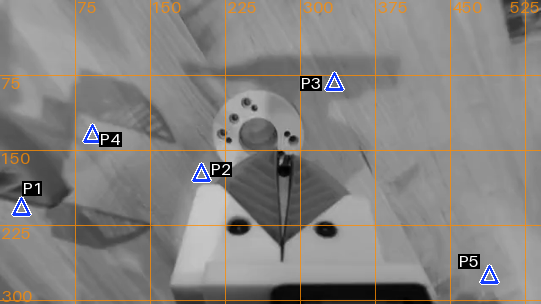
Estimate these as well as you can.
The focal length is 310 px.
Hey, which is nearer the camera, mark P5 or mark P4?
Mark P4
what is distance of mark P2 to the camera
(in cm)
32.6 centimeters
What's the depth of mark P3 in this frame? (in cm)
31.3 centimeters
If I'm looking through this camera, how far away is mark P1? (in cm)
32.6 centimeters
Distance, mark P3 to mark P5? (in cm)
29.3 centimeters
